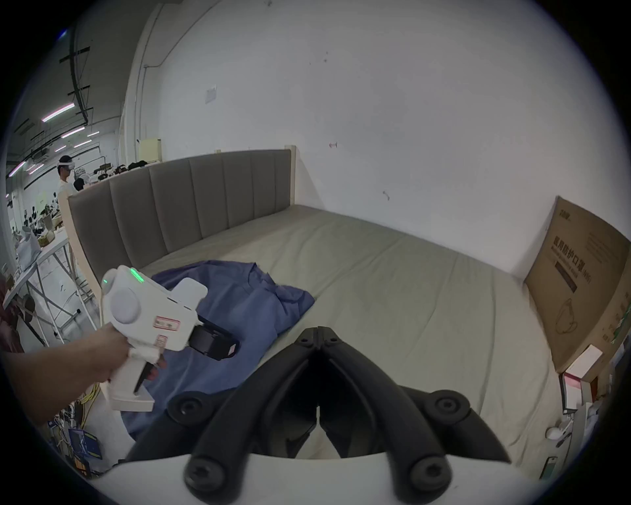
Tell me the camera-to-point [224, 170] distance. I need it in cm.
Approx. 69.5 centimetres.
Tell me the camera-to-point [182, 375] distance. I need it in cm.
Approx. 24.3 centimetres.
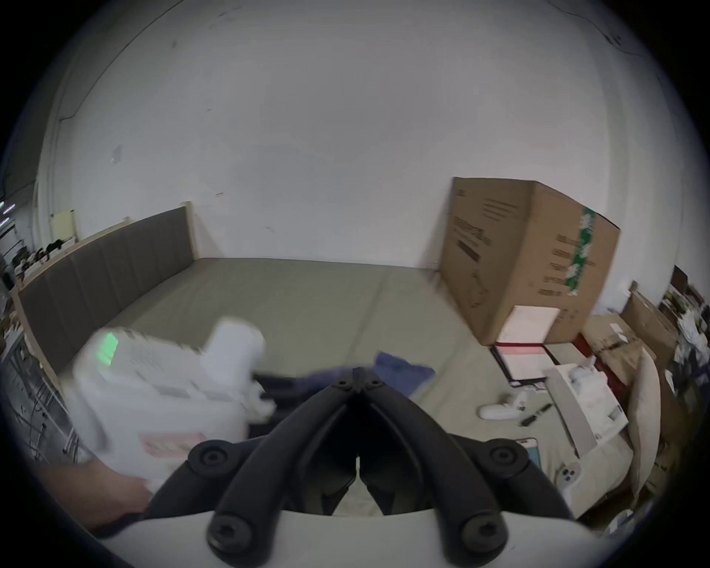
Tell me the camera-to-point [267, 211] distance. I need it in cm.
Approx. 101.8 centimetres.
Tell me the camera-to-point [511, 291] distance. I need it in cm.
Approx. 46.9 centimetres.
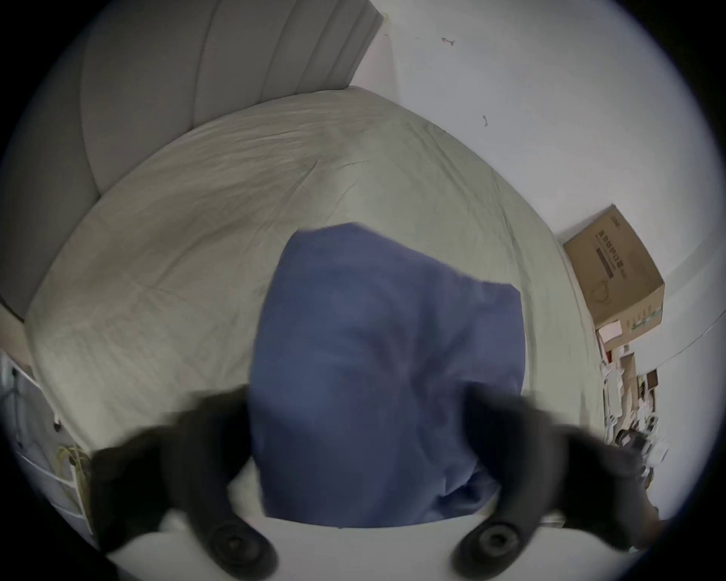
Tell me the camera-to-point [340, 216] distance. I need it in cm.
Approx. 20.0 centimetres.
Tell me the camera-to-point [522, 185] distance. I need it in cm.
Approx. 81.8 centimetres.
